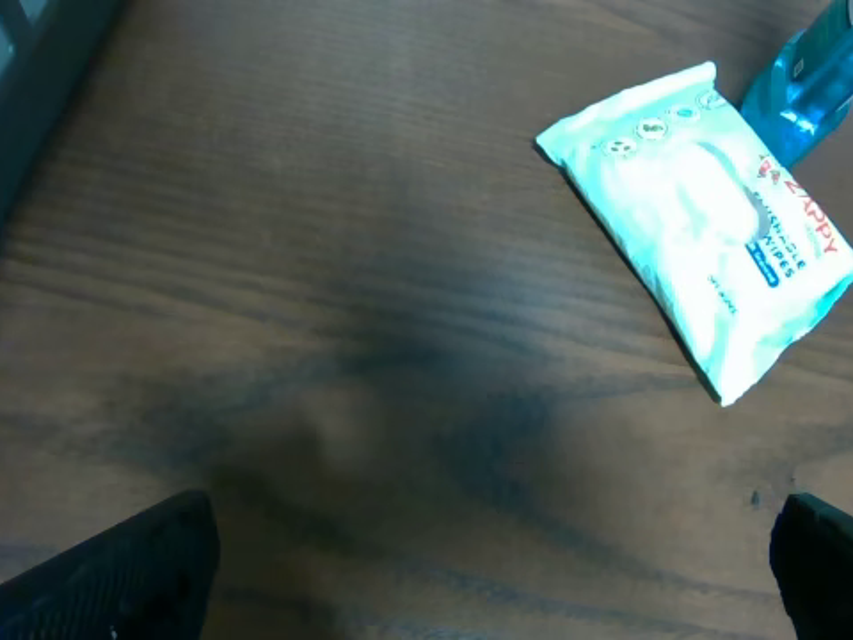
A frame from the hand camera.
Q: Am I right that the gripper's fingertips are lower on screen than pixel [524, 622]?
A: Nope.
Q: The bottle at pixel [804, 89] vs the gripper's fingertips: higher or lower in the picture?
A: Higher.
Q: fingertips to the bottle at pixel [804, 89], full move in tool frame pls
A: Right by 13.3 cm, up by 5.4 cm, forward by 19.2 cm.
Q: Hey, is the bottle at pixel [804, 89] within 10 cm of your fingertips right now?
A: Nope.
